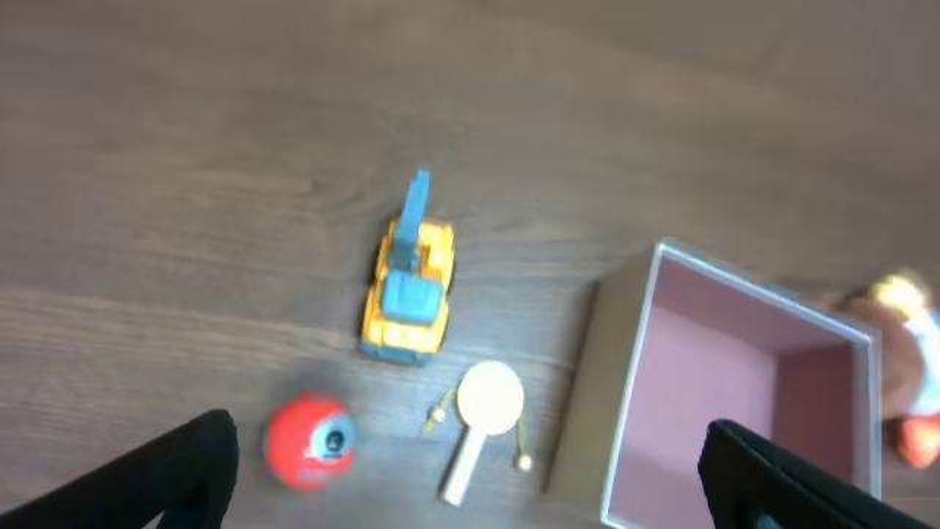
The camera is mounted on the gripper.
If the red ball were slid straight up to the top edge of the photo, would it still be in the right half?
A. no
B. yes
A
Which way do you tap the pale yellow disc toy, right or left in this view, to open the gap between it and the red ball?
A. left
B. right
B
